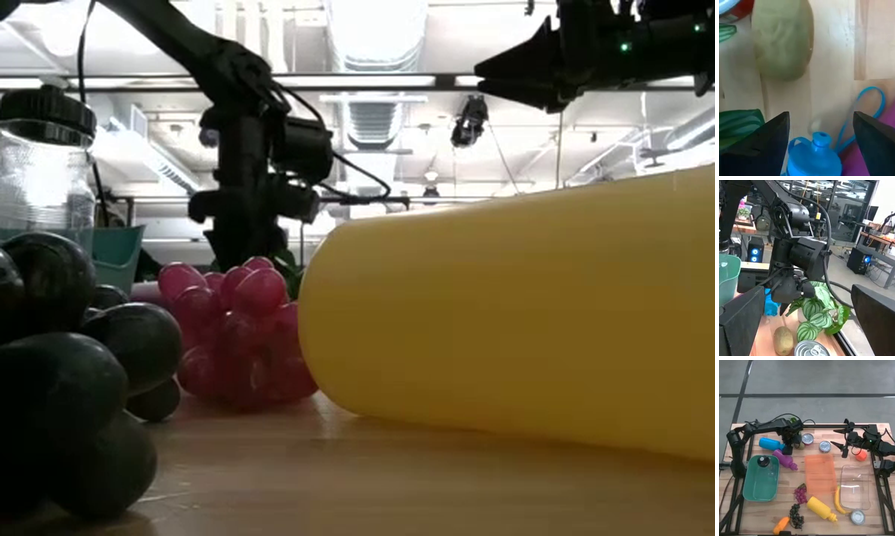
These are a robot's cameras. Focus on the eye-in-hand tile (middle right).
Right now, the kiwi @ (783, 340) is 31.1 cm from the gripper tips.
